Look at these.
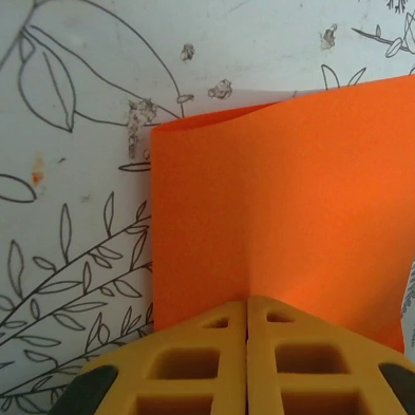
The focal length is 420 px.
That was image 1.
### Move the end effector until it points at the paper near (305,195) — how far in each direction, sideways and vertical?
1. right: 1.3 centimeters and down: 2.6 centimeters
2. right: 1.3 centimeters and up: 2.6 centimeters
2

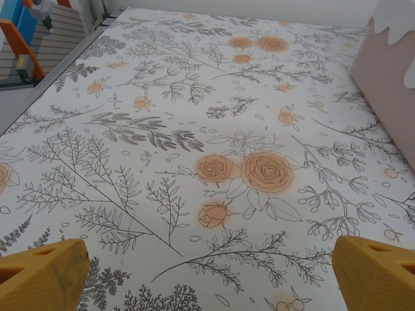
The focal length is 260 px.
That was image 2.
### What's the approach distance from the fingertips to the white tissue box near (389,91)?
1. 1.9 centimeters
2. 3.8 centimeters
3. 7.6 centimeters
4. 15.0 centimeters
4

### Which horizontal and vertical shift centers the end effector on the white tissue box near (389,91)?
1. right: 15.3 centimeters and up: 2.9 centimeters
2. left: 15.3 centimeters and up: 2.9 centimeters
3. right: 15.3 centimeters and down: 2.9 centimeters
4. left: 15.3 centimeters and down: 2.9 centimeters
1

